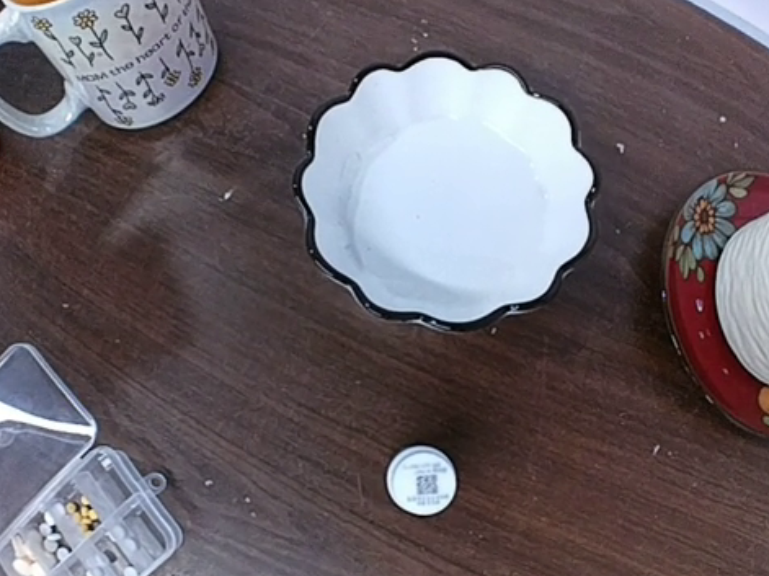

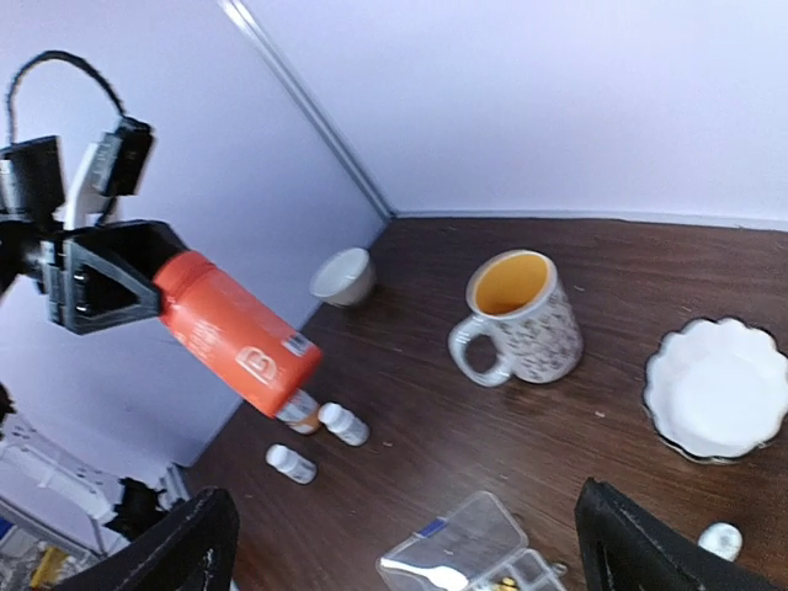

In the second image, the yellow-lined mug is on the right.
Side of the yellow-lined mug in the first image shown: left.
